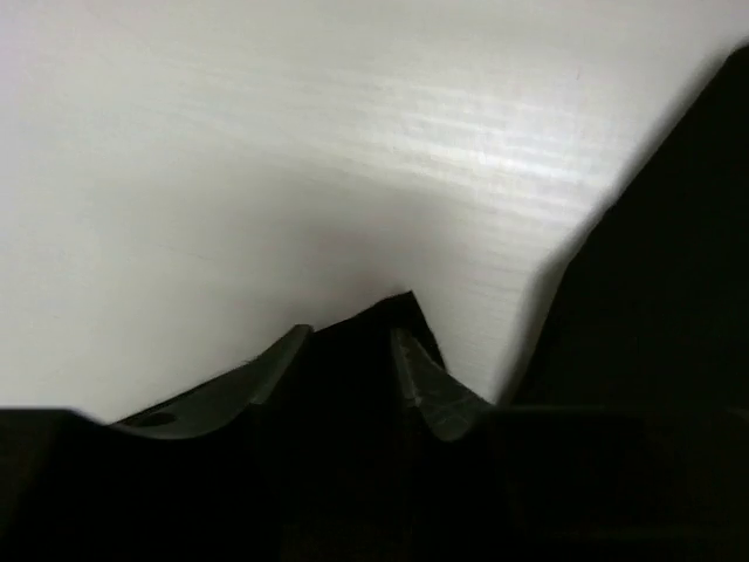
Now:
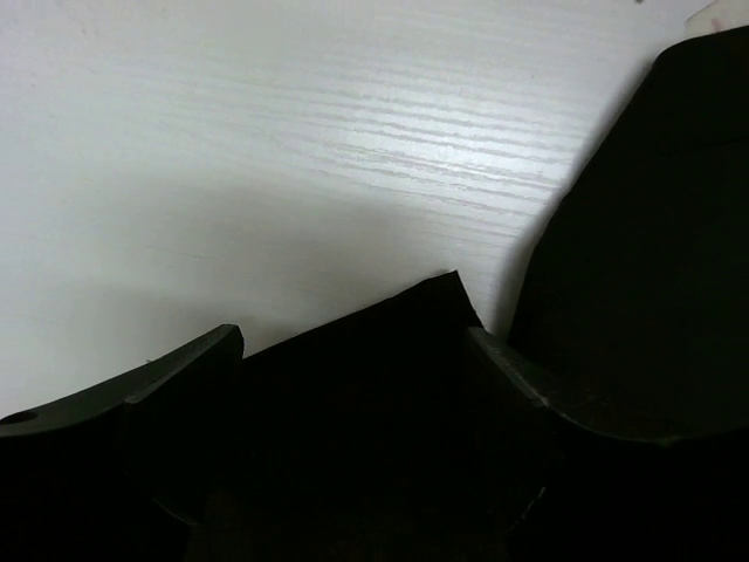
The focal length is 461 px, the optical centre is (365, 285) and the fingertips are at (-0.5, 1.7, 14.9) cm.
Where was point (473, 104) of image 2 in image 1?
[510, 103]
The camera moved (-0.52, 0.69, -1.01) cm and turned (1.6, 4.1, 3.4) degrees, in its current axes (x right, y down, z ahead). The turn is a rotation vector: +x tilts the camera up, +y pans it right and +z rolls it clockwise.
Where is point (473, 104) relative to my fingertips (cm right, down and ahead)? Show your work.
Same point in image 1: (510, 103)
Lens distortion: small, but the point shifts too little to triangulate reliably
Depth by eye: about 14.8 cm
Right of the camera = (x - centre x) * depth / focal length = (473 - 365) * 14.8 / 461 = 3.5 cm
Down from the camera = (y - centre y) * depth / focal length = (104 - 285) * 14.8 / 461 = -5.8 cm
From the fingertips = (right, down, depth) - fingertips = (3.5, -5.8, 14.8) - (-0.5, 1.7, 14.9) = (4.0, -7.5, -0.1) cm
Is that point where the fingertips would close? no
